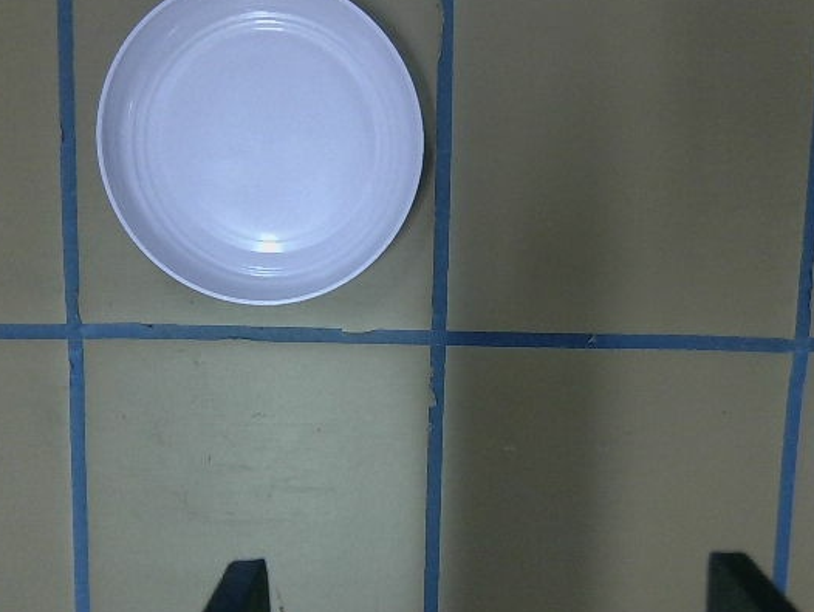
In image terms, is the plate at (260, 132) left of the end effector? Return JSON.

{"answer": true}

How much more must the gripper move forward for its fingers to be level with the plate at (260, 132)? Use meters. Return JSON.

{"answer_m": 0.32}

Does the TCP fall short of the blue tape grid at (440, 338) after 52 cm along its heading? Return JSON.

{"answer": false}

